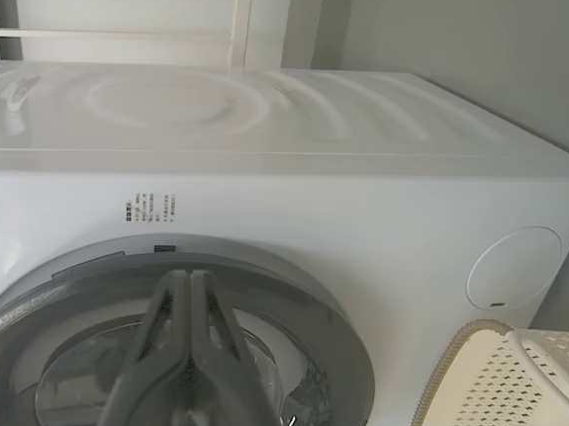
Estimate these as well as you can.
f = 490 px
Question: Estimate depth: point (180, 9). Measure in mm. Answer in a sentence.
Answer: From the lens, point (180, 9) is about 1247 mm away.

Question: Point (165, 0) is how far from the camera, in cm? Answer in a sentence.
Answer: Measured from the camera, point (165, 0) is 122.9 cm away.

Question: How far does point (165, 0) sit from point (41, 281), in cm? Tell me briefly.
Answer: Straight-line distance, point (41, 281) to point (165, 0): 101.0 cm.

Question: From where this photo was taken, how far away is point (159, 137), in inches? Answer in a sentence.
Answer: The range from the camera to point (159, 137) is 19.9 in.

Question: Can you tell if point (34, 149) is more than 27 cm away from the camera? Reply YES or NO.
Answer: YES.

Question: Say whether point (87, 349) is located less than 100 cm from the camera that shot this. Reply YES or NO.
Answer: YES.

